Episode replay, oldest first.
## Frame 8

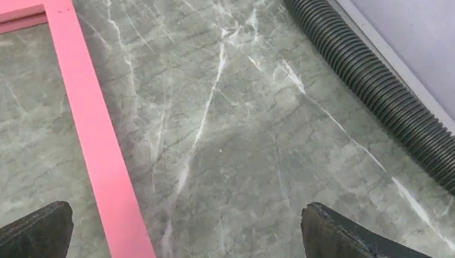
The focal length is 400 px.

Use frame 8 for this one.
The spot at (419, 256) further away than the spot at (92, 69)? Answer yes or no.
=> no
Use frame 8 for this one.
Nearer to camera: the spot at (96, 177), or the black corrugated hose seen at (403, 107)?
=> Should be the spot at (96, 177).
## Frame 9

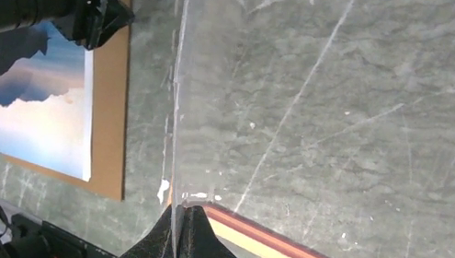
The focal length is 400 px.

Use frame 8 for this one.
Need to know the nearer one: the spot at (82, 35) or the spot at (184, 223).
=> The spot at (184, 223), by the look of it.
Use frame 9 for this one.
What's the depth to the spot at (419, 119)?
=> 344 millimeters, roughly.
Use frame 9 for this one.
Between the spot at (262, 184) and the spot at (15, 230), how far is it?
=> About 500 millimeters.
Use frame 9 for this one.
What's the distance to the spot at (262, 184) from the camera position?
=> The depth is 424 millimeters.
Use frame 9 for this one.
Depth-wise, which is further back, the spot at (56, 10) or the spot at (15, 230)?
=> The spot at (15, 230) is more distant.
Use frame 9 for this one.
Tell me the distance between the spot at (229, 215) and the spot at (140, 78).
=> Roughly 204 millimeters in a straight line.
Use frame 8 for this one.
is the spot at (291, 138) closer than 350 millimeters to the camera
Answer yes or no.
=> yes
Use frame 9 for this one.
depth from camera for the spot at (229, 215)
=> Somewhere near 449 millimeters.
